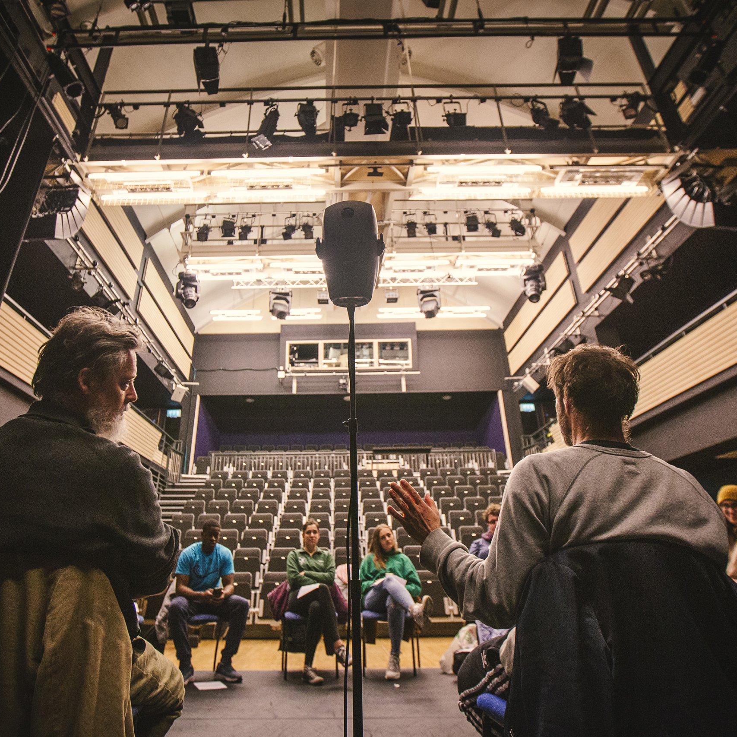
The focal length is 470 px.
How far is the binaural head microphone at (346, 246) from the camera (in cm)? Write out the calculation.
Opposite edges: (337, 202), (367, 304)
Physical size across the view: about 36.9 cm
Size in the image = sqrt((367 - 337)^2 + (304 - 202)^2) = 106 px
Depth = focal length * physical size / size in the image = 470 * 36.9 / 106 = 163.6 cm
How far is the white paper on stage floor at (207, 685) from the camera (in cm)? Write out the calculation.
Opposite edges: (195, 686), (225, 684)
Physical size across the view: about 18.3 cm
Size in the image = sqrt((225 - 195)^2 + (686 - 684)^2) = 30 px
Depth = focal length * physical size / size in the image = 470 * 18.3 / 30 = 286.7 cm
